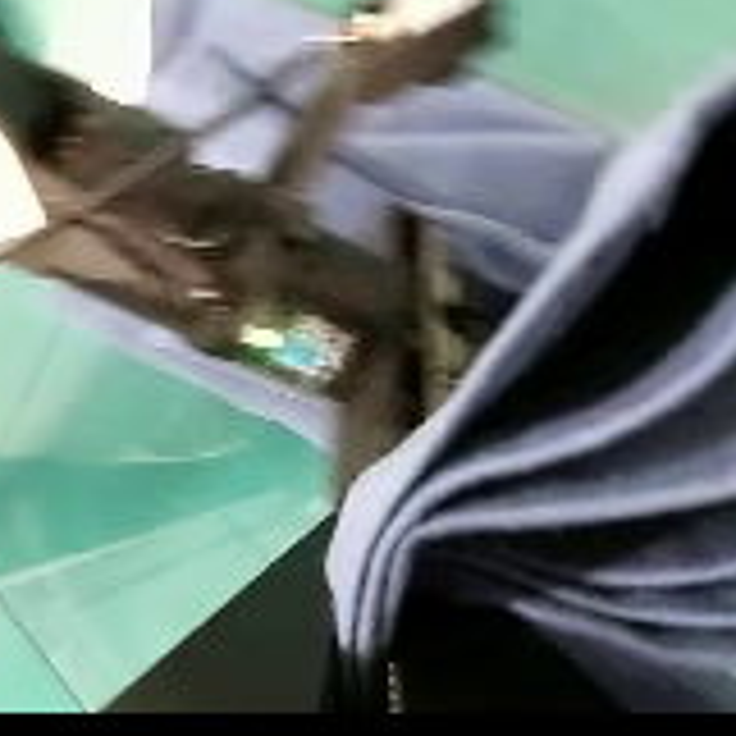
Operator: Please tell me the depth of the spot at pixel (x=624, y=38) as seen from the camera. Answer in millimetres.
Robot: 446 mm.
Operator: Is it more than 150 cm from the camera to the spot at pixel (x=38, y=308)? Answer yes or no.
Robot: No.
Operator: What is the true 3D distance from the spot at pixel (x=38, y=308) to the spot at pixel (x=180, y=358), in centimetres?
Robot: 12.4 cm.
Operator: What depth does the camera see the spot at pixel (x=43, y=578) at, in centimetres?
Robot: 62.9 cm.
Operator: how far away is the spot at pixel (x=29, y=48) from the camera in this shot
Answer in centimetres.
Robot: 65.2 cm.
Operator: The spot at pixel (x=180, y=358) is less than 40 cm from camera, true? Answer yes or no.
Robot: No.
